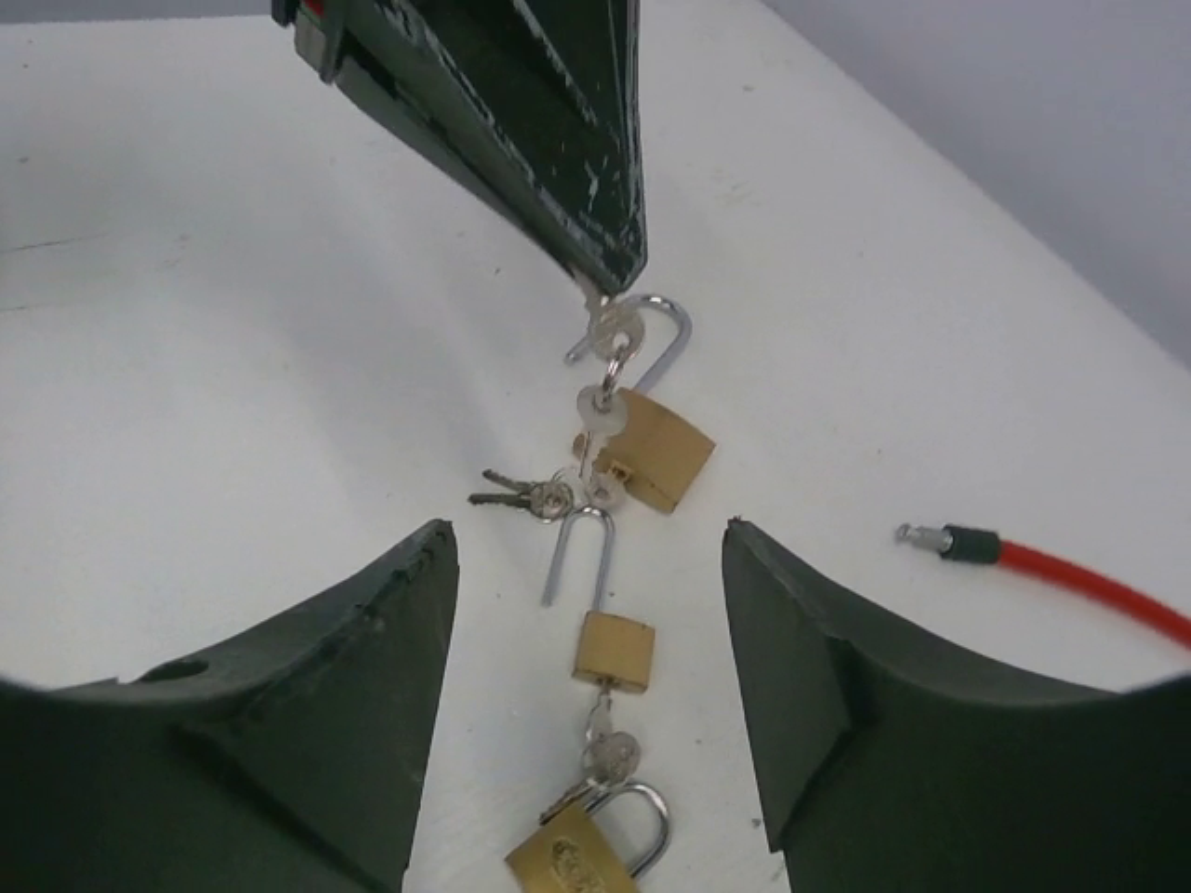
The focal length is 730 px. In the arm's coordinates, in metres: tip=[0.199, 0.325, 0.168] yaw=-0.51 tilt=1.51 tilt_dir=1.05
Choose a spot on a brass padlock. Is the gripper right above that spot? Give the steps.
Brass padlock: at (568, 856)
Spot straight below the gripper: (514, 736)
Offset right in the image ≈ 0.020 m
Offset up in the image ≈ -0.040 m
Image right, in the arm's axes = (cos(yaw), sin(yaw)) = (cos(-0.51), sin(-0.51)) = (0.873, -0.488)
Image up, in the arm's axes = (-sin(yaw), cos(yaw)) = (0.488, 0.873)
Move = offset right × image right + offset up × image up = 0.020 × (0.873, -0.488) + (-0.040) × (0.488, 0.873) = (-0.002, -0.045) m
New position = tip + move = (0.199, 0.325) + (-0.002, -0.045) = (0.197, 0.280) m
Length of the move = √((-0.002)² + (-0.045)²) = 0.045 m
Lined up (within 0.02 m)? 0.045 ≥ 0.02, so no
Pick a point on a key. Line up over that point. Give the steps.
Key: at (548, 501)
Spot straight below the gripper: (514, 736)
Offset right in the image ≈ 0.008 m
Offset up in the image ≈ 0.102 m
Image right, in the arm's axes = (cos(yaw), sin(yaw)) = (cos(-0.51), sin(-0.51)) = (0.873, -0.488)
Image up, in the arm's axes = (-sin(yaw), cos(yaw)) = (0.488, 0.873)
Move = offset right × image right + offset up × image up = 0.008 × (0.873, -0.488) + 0.102 × (0.488, 0.873) = (0.057, 0.085) m
New position = tip + move = (0.199, 0.325) + (0.057, 0.085) = (0.256, 0.410) m
Length of the move = √(0.057² + 0.085²) = 0.102 m
Already lined up (within 0.02 m)? 0.102 ≥ 0.02, so no
